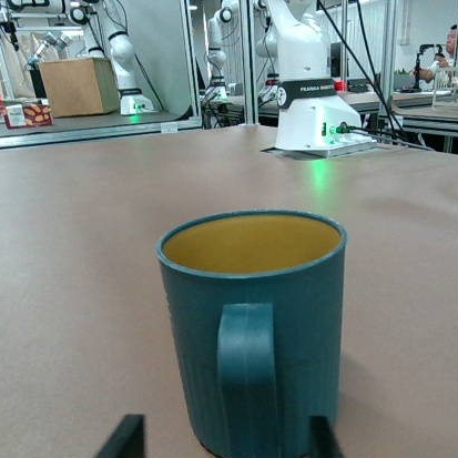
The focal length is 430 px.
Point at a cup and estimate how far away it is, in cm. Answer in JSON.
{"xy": [255, 333], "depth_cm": 14.2}
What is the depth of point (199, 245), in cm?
21.2
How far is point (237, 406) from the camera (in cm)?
14.3
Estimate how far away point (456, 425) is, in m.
0.206
